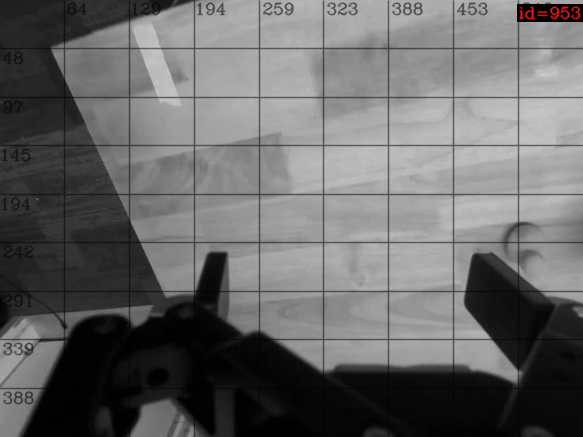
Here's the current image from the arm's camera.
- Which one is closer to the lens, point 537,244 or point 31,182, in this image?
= point 537,244
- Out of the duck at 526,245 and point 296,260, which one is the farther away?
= point 296,260
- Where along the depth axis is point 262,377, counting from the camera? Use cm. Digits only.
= 8.4
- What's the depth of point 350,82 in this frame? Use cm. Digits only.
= 45.2
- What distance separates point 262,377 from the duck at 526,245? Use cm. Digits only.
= 47.6
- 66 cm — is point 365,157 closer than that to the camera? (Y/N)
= Y
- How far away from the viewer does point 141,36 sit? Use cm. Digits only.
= 45.9
